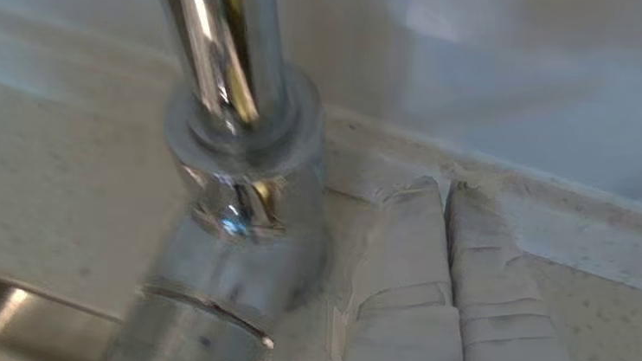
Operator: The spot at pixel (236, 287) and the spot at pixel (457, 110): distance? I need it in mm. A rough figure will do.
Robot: 108mm
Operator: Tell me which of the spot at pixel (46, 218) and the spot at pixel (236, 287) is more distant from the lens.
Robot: the spot at pixel (46, 218)
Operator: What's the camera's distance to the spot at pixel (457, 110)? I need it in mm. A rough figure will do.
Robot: 218mm
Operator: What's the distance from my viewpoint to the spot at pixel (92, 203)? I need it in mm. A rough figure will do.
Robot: 271mm
